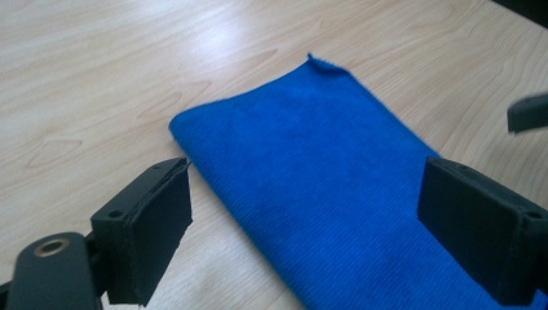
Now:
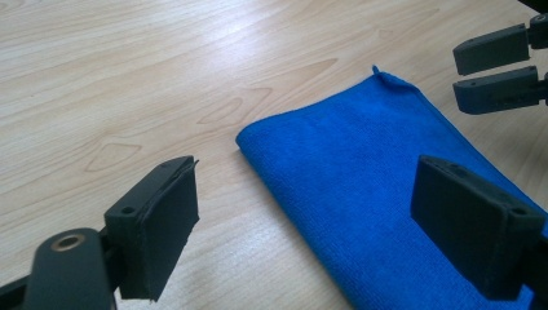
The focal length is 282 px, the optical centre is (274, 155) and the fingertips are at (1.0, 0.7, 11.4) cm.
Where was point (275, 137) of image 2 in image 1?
[204, 123]
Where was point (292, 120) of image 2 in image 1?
[223, 107]
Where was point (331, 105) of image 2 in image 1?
[264, 92]
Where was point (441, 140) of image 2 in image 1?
[370, 117]
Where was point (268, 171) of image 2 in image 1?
[194, 153]
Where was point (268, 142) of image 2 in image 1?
[196, 128]
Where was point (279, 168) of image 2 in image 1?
[204, 150]
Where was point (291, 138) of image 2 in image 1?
[219, 124]
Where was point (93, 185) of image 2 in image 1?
[34, 179]
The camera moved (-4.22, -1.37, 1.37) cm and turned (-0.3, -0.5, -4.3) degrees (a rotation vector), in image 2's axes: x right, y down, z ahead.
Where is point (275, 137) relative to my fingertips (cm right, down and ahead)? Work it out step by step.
Same point in image 1: (204, 123)
Lens distortion: small
Corrected for the turn = (204, 123) rotated by (0.3, 0.5, 4.3) degrees = (209, 117)
Disparity in x = 209 - 275 = -66 px
Pixels from centre = 209 - 274 = -65 px
Depth = (focal length × move right - pixels from centre × move ahead) / disparity = (282 × (-4.22) - (-65) × 1.37) / (-66) = (-1190.04 - (-89.05)) / (-66) = -1100.99 / (-66) = 16.7 cm
Right of the camera = (x - centre x) × depth / focal length = (275 - 274) × 16.7 / 282 = 0.1 cm
Down from the camera = (y - centre y) × depth / focal length = (137 - 155) × 16.7 / 282 = -1.1 cm
From the fingertips = (right, down, depth) - fingertips = (0.1, -1.1, 16.7) - (1.0, 0.7, 11.4) = (-0.9, -1.8, 5.3) cm
Between the fingers? no
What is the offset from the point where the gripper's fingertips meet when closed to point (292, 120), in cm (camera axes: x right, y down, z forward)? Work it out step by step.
Same point in image 1: (223, 107)
Lens distortion: small
Corrected for the turn = (223, 107) rotated by (0.3, 0.5, 4.3) degrees = (229, 102)
Disparity in x = 229 - 292 = -63 px
Pixels from centre = 229 - 274 = -45 px
Depth = (focal length × move right - pixels from centre × move ahead) / disparity = (282 × (-4.22) - (-45) × 1.37) / (-63) = (-1190.04 - (-61.65)) / (-63) = -1128.39 / (-63) = 17.9 cm
Right of the camera = (x - centre x) × depth / focal length = (292 - 274) × 17.9 / 282 = 1.1 cm
Down from the camera = (y - centre y) × depth / focal length = (120 - 155) × 17.9 / 282 = -2.2 cm
From the fingertips = (right, down, depth) - fingertips = (1.1, -2.2, 17.9) - (1.0, 0.7, 11.4) = (0.1, -2.9, 6.5) cm
Between the fingers? no
